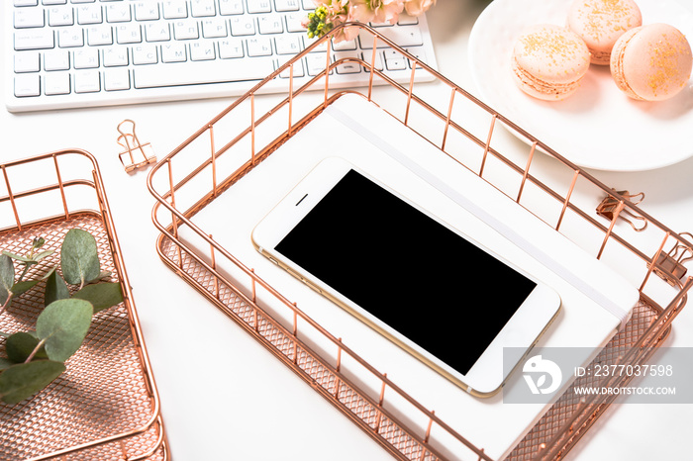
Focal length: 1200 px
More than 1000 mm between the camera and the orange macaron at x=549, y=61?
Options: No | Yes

No

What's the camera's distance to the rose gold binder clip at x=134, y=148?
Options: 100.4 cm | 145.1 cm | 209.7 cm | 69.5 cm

69.5 cm

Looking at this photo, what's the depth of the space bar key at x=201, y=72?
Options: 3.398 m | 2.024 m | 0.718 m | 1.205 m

0.718 m

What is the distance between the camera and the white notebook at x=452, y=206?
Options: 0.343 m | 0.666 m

0.666 m

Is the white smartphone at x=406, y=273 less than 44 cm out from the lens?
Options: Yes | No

No

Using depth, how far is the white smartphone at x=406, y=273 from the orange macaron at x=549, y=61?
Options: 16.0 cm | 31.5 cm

16.0 cm

